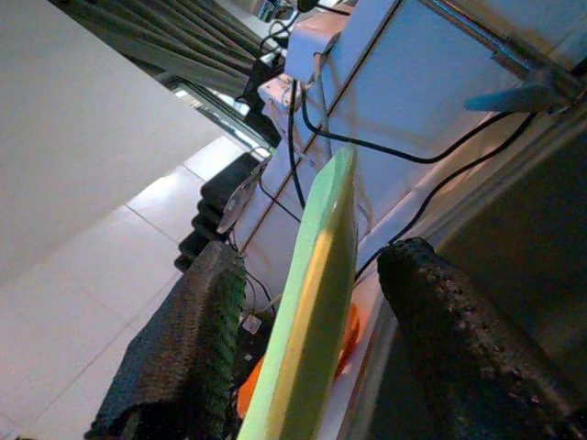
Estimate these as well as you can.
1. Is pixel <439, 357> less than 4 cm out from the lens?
No
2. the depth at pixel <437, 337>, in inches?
2.8 in
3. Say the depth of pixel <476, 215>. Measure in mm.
393 mm
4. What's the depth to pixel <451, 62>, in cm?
39.8 cm
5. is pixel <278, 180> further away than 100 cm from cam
No
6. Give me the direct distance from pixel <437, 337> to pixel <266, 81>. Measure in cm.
53.9 cm
